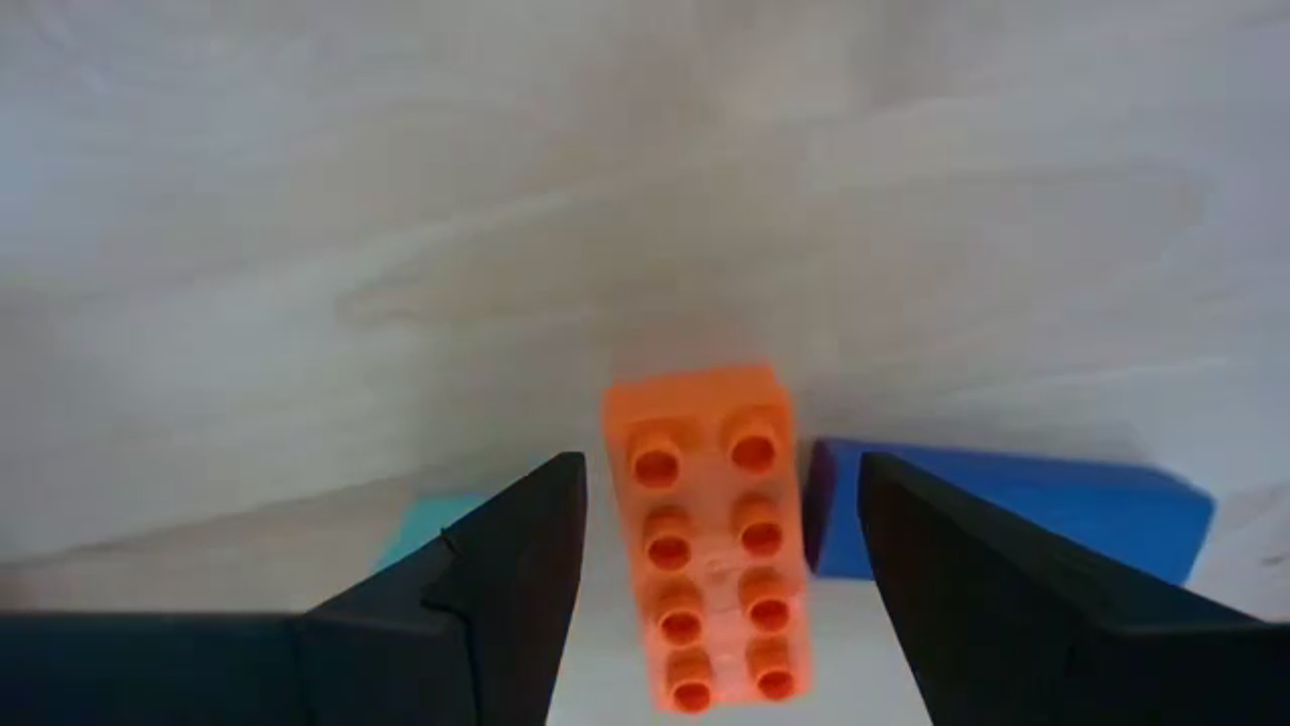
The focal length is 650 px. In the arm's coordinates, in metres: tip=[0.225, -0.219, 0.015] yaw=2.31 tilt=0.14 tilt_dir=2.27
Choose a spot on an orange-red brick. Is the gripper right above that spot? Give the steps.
Orange-red brick: at (710, 529)
Where the gripper would land: (695, 447)
Gap right in the picture ~ 0.004 m
Gap up in the picture ~ -0.017 m
Picture right, in the arm's axes = (cos(yaw), sin(yaw)) = (cos(2.31), sin(2.31)) = (-0.674, 0.739)
Picture up, in the arm's axes = (-sin(yaw), cos(yaw)) = (-0.739, -0.674)
Move = gap right * picture right + gap up * picture up = 0.004 * (-0.674, 0.739) + (-0.017) * (-0.739, -0.674) = (0.010, 0.014) m
Goal = tip + move = (0.225, -0.219) + (0.010, 0.014) = (0.235, -0.205) m
Length of the move = sqrt(0.010**2 + 0.014**2) = 0.017 m
Lined up (within 0.02 m)? 0.017 < 0.02, so yes
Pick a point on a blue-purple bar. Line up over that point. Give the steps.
Blue-purple bar: at (1101, 513)
Where the gripper would land: (695, 447)
Gap right in the picture ~ 0.105 m
Gap up in the picture ~ -0.032 m
Picture right, in the arm's axes = (cos(yaw), sin(yaw)) = (cos(2.31), sin(2.31)) = (-0.674, 0.739)
Picture up, in the arm's axes = (-sin(yaw), cos(yaw)) = (-0.739, -0.674)
Move = gap right * picture right + gap up * picture up = 0.105 * (-0.674, 0.739) + (-0.032) * (-0.739, -0.674) = (-0.047, 0.099) m
Goal = tip + move = (0.225, -0.219) + (-0.047, 0.099) = (0.178, -0.120) m
Length of the move = sqrt((-0.047)**2 + 0.099**2) = 0.110 m
Lined up already (within 0.02 m)? 0.110 >= 0.02, so no
